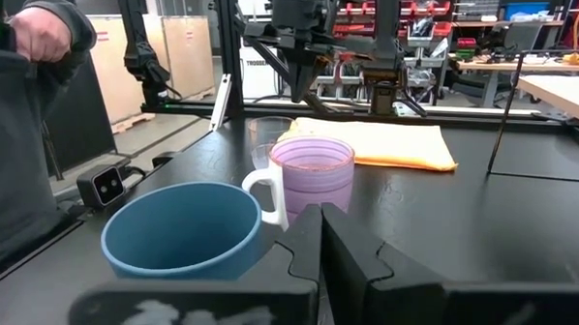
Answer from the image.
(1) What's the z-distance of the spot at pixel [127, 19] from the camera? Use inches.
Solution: Somewhere near 27.9 inches.
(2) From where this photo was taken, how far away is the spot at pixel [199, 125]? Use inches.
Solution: 131.0 inches or so.
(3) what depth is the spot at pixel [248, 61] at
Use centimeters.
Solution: Its depth is about 340.4 centimeters.
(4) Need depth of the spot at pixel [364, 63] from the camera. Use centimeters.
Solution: Close to 65.9 centimeters.
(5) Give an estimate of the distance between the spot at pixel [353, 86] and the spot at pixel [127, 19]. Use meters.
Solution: Close to 1.830 meters.
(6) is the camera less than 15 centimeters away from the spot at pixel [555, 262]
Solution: no
